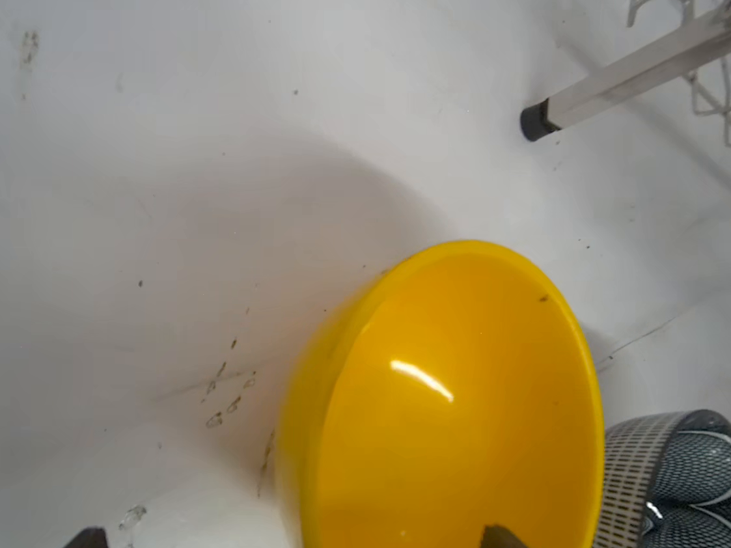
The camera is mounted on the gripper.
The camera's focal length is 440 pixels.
Camera distance of the glossy orange-yellow bowl at (441, 454) (millimetres)? Roughly is fine. Tell me briefly.
Looks like 173 mm.
Give me the range from the camera to point (327, 264). Use millimetres. Roughly is fine. Tell me briefly.
Estimated at 166 mm.
I need to know if point (685, 474) is closer than 400 mm to the camera. Write 1 for yes and 0 for no.
1
Straight-line distance, the glossy orange-yellow bowl at (441, 454) to point (685, 474) (millimetres)? Roughly is fine. Tell me briefly.
That's roughly 140 mm.
Distance of point (81, 207) relative to point (148, 105) (millimetres)? Roughly is fine. Tell me briefly.
About 37 mm.
Next: point (148, 105) or point (282, 106), which is closer to the camera? Tell me briefly.
That would be point (148, 105).
Relative to the camera, is point (178, 394) nearer than point (683, 423)? Write 1 for yes and 0 for no.
1
